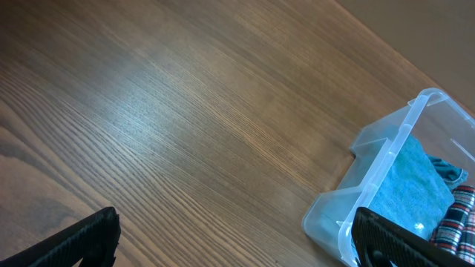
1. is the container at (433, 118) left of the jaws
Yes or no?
No.
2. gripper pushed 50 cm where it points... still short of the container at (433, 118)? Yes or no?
No.
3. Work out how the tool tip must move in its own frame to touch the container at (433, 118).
29.5 cm right, 6.5 cm down and 26.4 cm forward.
